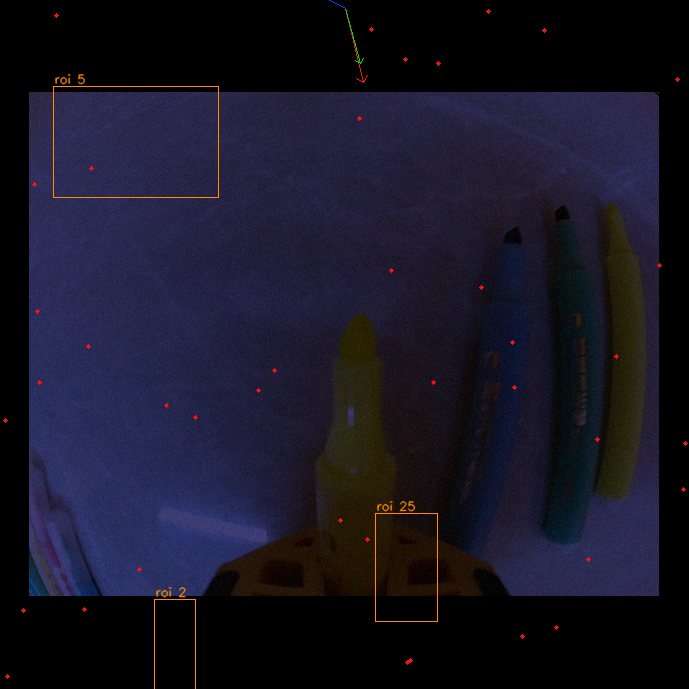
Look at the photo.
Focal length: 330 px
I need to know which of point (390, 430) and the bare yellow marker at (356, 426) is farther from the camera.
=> point (390, 430)
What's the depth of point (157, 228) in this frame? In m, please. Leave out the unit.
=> 0.093
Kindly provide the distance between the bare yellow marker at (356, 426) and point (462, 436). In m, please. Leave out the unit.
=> 0.053
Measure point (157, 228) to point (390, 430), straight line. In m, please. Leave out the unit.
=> 0.103
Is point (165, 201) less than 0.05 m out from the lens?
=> No
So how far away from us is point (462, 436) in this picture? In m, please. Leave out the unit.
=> 0.094
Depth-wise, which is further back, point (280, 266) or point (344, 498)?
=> point (280, 266)
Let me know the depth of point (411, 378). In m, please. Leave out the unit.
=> 0.094
